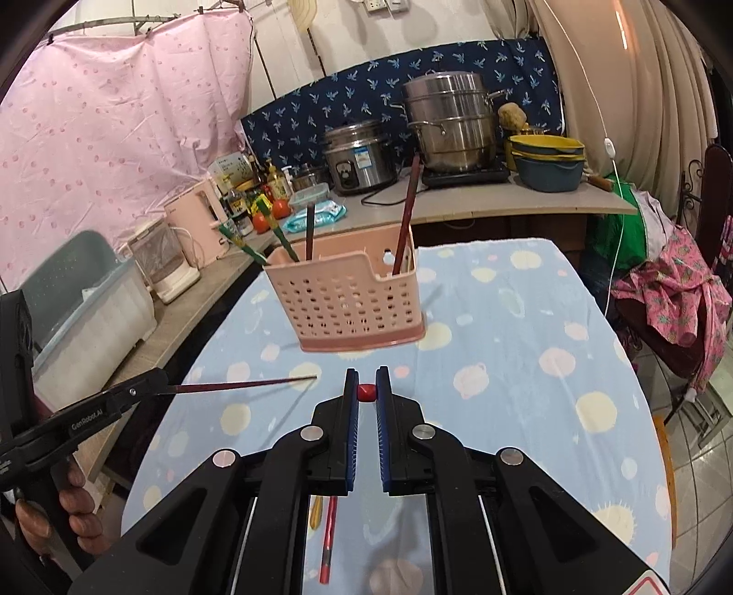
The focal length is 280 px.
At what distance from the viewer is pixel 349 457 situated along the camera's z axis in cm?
7.0

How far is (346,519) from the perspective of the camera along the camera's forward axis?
21.5cm

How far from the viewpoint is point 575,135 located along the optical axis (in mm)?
715

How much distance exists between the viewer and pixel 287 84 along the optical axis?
3.384 ft

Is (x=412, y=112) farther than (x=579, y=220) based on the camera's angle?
Yes

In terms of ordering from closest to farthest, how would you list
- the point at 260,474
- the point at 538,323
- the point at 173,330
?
1. the point at 260,474
2. the point at 538,323
3. the point at 173,330

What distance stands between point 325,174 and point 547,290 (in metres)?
1.041

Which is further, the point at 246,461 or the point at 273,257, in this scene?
the point at 273,257

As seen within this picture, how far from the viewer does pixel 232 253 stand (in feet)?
2.486

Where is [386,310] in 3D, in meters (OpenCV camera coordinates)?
(0.023, 0.004, 0.358)

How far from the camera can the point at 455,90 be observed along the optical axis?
0.603m

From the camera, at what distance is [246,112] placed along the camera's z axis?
3.686ft

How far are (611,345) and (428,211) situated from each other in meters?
0.539

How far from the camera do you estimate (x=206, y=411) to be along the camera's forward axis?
0.361 meters

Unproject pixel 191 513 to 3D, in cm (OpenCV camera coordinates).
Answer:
(-4.2, 4.9, 4.4)

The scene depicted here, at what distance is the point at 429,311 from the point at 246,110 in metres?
1.436

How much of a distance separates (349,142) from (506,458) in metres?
1.012

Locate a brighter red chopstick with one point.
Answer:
(365, 392)
